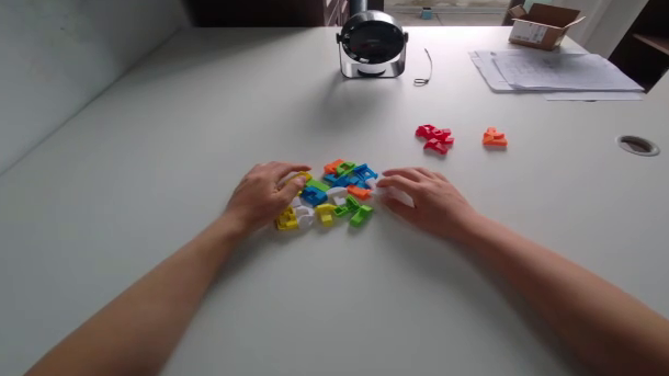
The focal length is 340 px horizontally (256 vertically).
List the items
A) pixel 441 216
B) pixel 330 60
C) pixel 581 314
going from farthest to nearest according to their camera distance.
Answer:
pixel 330 60
pixel 441 216
pixel 581 314

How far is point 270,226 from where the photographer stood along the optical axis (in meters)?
0.506

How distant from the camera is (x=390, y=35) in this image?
62.9 cm

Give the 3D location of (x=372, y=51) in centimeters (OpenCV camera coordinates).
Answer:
(7.2, -35.0, 60.8)

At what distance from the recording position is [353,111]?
661 mm

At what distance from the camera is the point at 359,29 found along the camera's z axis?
2.103 ft

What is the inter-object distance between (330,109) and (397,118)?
0.449 ft

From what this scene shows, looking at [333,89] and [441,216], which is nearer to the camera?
[441,216]

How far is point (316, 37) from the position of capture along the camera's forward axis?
36.03 inches

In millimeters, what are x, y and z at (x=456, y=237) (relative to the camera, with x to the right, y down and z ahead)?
(144, 75, 420)

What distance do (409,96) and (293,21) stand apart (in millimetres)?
587

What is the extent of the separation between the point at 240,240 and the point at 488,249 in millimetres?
292

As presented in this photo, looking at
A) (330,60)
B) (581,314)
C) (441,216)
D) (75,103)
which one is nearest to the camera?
(581,314)

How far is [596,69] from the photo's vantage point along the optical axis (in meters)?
0.710

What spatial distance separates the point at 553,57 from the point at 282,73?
70.0 cm

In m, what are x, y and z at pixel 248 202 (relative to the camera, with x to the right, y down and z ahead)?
(-0.108, 0.020, 0.472)

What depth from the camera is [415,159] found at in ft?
1.847

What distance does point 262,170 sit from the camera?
501 millimetres

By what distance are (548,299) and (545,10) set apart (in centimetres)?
88.8

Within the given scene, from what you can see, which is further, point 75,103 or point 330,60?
point 330,60

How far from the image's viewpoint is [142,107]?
2.189 feet

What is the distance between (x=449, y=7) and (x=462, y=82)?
8.433 feet
